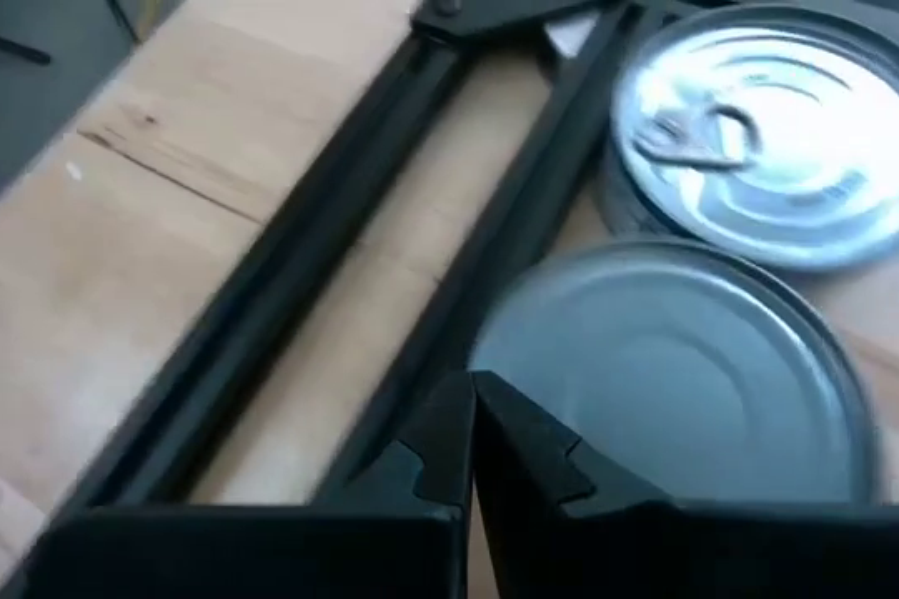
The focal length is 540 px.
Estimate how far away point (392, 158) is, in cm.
18.0
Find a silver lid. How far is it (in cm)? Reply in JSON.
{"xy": [783, 127], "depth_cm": 14.6}
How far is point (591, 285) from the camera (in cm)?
12.8
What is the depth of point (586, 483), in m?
0.06
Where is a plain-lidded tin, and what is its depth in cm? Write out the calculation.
Position in the image: (658, 341)
Endpoints: (532, 271), (874, 477)
Size in the image = √((874 - 532)² + (477 - 271)²) = 399 px
Actual size ≈ 9.0 cm
Depth = focal length × actual size / size in the image = 540 × 9.0 / 399 = 12.2 cm
